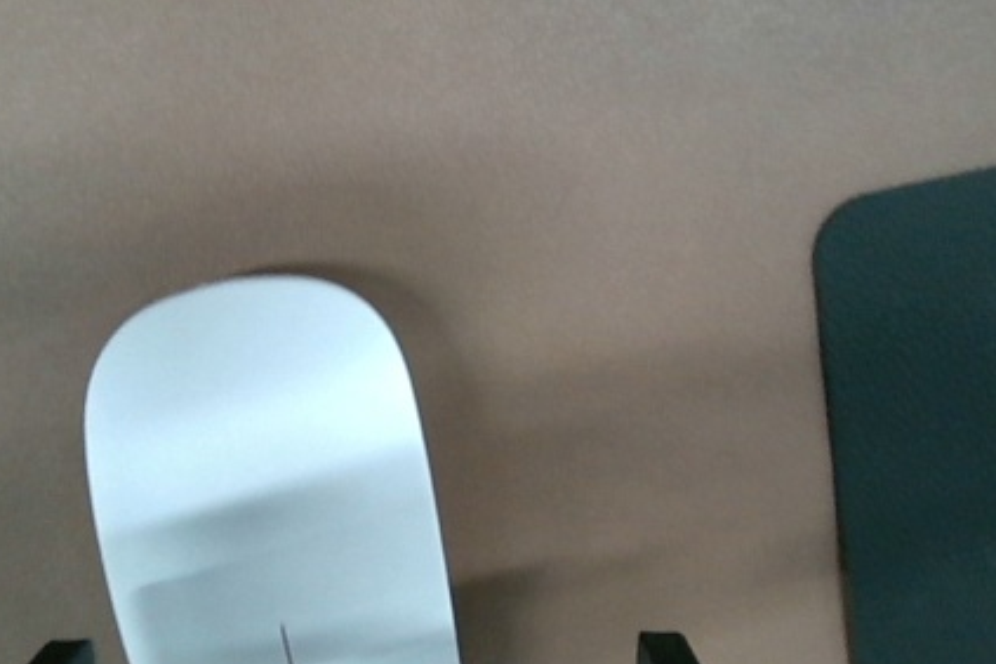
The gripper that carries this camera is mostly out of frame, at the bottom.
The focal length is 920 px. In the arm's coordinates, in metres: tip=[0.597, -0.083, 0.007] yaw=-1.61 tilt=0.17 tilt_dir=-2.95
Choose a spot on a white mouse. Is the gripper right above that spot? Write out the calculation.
White mouse: pixel (281, 547)
Where the gripper would land: (371, 654)
Error right in the image ~ -0.014 m
Error up in the image ~ 0.023 m
Image right, in the arm's axes = (cos(yaw), sin(yaw)) = (cos(-1.61), sin(-1.61)) = (-0.039, -0.999)
Image up, in the arm's axes = (-sin(yaw), cos(yaw)) = (0.999, -0.039)
Move = error right * image right + error up * image up = -0.014 * (-0.039, -0.999) + 0.023 * (0.999, -0.039) = (0.024, 0.013) m
New position = tip + move = (0.597, -0.083) + (0.024, 0.013) = (0.621, -0.070) m
Distance to move = sqrt(0.024**2 + 0.013**2) = 0.027 m
Lined up (within 0.02 m)? 0.027 >= 0.02, so no
